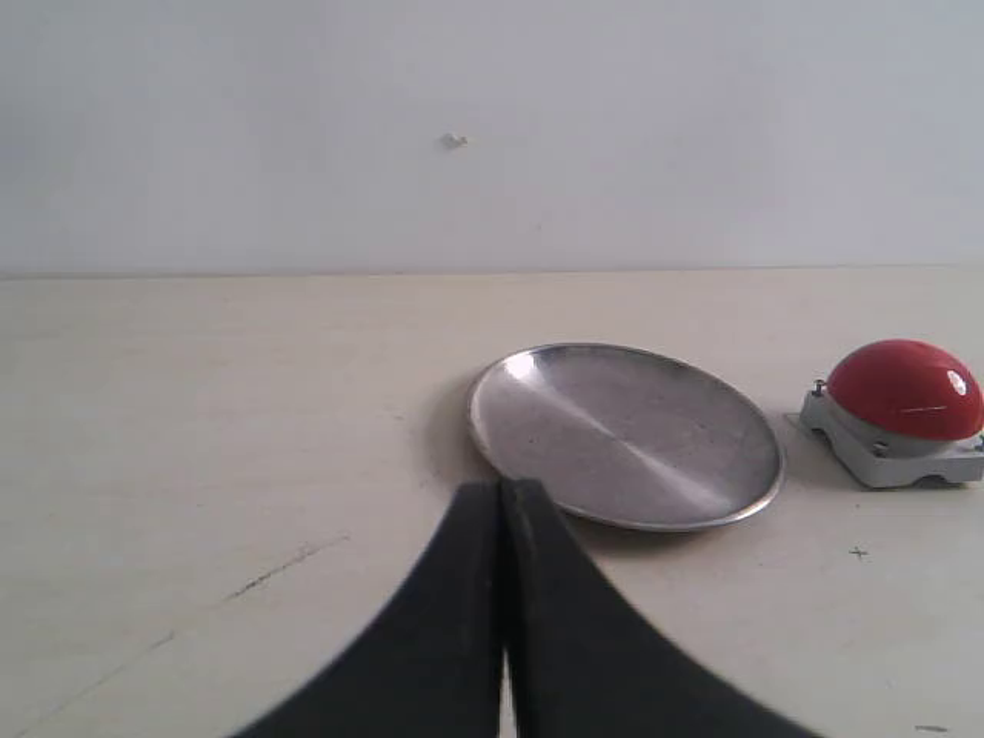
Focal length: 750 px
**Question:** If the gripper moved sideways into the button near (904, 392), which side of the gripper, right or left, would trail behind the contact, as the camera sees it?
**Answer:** Left

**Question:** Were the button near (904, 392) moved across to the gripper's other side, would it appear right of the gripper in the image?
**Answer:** No

